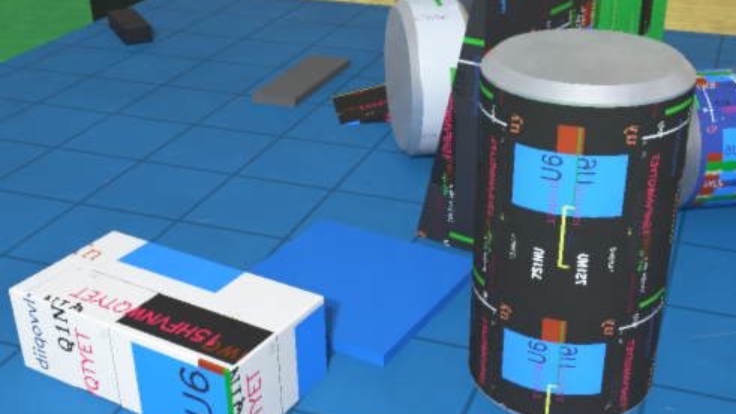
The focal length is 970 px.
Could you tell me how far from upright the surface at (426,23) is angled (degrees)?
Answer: Roughly 58 degrees
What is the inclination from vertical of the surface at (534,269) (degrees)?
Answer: Roughly 0 degrees
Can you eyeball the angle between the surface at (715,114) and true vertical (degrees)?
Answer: Roughly 42 degrees
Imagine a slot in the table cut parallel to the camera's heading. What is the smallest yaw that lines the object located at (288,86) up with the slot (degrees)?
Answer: Roughly 23 degrees
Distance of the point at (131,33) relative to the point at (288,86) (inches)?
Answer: Roughly 6.8 inches
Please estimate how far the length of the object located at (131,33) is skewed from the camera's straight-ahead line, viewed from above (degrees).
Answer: Roughly 25 degrees
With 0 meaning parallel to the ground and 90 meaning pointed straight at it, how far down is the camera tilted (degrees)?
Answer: Roughly 26 degrees
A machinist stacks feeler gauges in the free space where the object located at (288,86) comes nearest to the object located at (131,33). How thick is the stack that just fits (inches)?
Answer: Roughly 5.3 inches
